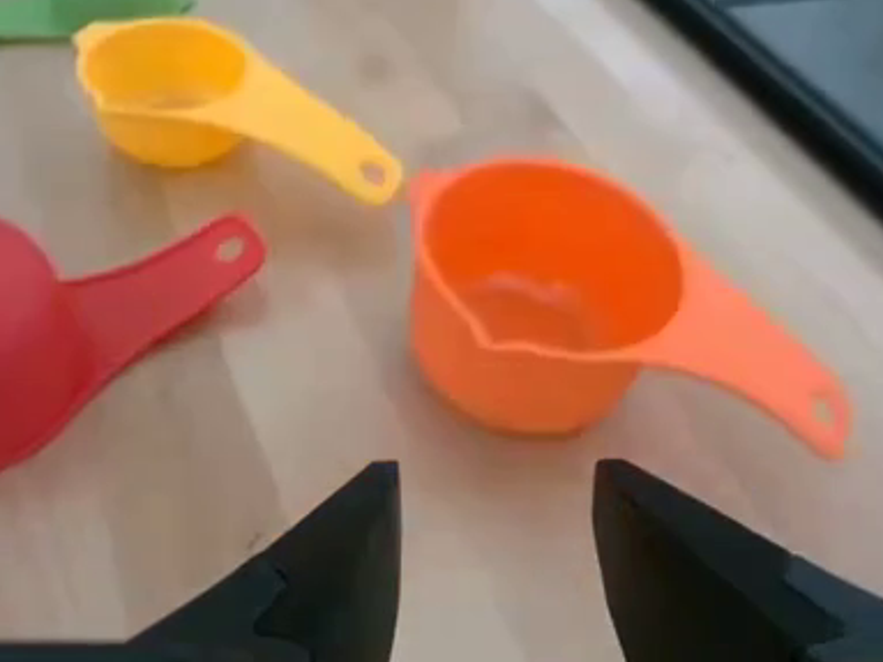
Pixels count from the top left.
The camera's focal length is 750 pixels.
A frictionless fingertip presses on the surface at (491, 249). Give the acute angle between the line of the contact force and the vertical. 81 degrees
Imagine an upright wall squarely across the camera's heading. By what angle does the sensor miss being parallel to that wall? 50 degrees
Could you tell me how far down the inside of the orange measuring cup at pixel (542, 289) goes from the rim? 0.050 m
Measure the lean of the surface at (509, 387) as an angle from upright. 5 degrees
